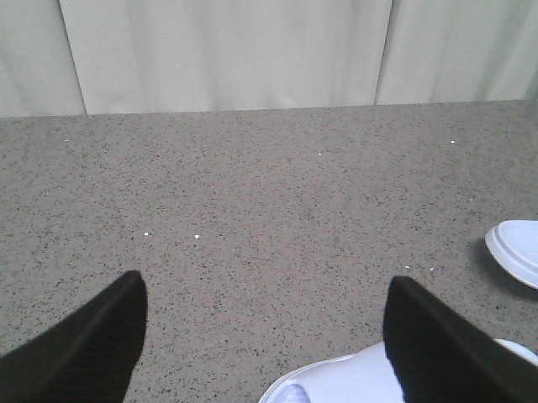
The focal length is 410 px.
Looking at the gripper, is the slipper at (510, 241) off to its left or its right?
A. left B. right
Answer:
B
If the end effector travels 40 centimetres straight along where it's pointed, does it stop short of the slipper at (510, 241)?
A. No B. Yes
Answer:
A
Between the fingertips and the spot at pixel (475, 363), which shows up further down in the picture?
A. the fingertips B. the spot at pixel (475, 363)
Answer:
B
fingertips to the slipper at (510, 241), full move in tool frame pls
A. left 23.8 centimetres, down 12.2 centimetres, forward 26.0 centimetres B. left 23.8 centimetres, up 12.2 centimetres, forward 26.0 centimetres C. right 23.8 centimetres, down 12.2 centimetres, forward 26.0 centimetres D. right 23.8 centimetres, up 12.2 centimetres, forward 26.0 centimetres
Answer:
C
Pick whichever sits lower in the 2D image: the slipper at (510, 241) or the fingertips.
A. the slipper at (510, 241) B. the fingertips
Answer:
B
